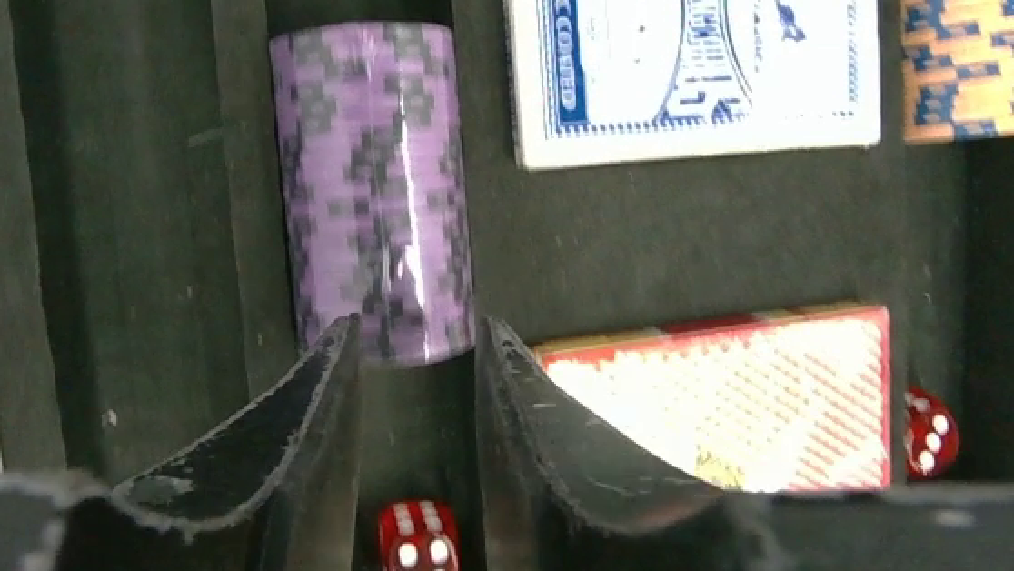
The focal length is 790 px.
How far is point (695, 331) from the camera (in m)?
0.183
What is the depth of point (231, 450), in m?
0.084
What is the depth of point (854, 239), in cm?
19.7
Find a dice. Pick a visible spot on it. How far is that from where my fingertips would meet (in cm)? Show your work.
Where the fingertips would meet: at (420, 333), depth ≈ 14.9 cm
Dice: at (420, 564), depth ≈ 18.8 cm
Ahead = object depth - fingertip depth = 18.8 - 14.9 = 3.9 cm
Right of the fingertips ≈ 0.0 cm
Down from the fingertips ≈ 6.0 cm
Total distance = √(ahead² + right² + down²) = √(3.9² + 0.0² + 6.0²) = 7.2 cm
